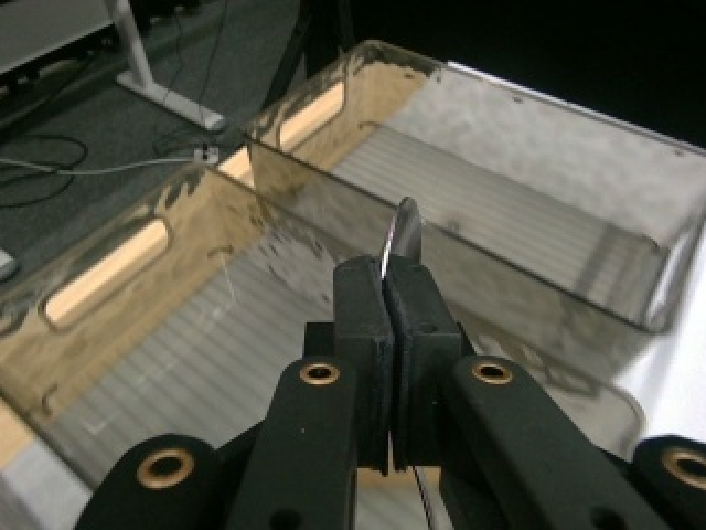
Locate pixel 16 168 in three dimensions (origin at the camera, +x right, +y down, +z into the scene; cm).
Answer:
(-98.7, -28.2, 134.6)

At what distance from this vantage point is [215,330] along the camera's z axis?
0.294 meters

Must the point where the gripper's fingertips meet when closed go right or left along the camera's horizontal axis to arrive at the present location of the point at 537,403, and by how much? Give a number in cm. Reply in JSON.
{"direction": "right", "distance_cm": 1.9}

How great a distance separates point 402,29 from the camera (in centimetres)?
96.1

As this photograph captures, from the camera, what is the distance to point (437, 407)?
0.079 metres

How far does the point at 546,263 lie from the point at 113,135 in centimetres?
147.9

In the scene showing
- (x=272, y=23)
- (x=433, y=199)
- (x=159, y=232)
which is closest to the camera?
(x=159, y=232)

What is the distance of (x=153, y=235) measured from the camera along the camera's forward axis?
277mm

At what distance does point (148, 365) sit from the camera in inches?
10.95

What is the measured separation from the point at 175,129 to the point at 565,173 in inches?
54.05

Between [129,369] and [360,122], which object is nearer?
[129,369]

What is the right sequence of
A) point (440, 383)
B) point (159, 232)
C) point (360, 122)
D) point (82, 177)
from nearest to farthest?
1. point (440, 383)
2. point (159, 232)
3. point (360, 122)
4. point (82, 177)

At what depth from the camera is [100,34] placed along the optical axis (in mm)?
1721

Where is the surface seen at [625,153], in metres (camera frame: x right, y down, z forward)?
(0.182, -0.075, 0.327)

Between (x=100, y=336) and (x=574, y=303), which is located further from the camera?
(x=100, y=336)

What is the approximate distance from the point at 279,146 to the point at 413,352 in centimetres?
29.1

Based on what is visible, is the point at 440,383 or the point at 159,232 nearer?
the point at 440,383

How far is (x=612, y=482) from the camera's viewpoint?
0.169 feet

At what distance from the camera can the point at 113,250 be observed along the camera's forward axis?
0.257m

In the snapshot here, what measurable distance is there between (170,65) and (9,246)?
2.888 feet

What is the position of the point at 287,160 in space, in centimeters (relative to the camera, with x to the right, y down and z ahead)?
(-4.0, -6.4, 29.1)

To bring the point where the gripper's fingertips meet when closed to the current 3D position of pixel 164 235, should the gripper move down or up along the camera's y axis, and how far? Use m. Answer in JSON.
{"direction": "up", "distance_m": 0.024}

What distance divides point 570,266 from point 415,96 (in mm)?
176

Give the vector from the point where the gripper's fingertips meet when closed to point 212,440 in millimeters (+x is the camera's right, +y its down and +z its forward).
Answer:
(-81, 88, 139)

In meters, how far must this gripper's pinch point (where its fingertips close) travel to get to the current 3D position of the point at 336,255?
0.146

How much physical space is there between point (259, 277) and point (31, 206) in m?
1.253

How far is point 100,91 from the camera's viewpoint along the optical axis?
1595mm
